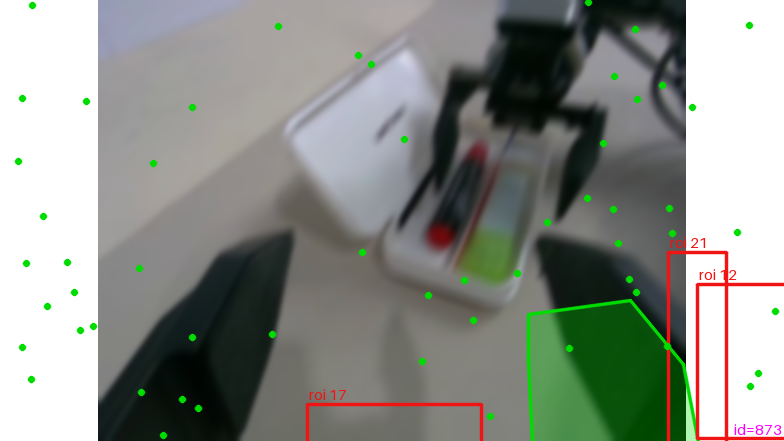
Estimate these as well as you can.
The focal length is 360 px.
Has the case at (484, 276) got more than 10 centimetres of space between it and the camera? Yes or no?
Yes.
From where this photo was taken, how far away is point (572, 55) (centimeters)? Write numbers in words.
Twenty centimetres.
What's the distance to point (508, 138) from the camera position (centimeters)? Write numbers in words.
Thirty-two centimetres.
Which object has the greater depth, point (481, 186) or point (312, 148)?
Point (481, 186).
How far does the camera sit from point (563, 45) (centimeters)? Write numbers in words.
Nineteen centimetres.
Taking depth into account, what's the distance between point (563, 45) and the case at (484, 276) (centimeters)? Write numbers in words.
Thirteen centimetres.
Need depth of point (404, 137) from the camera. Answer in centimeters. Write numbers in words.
Twenty-eight centimetres.
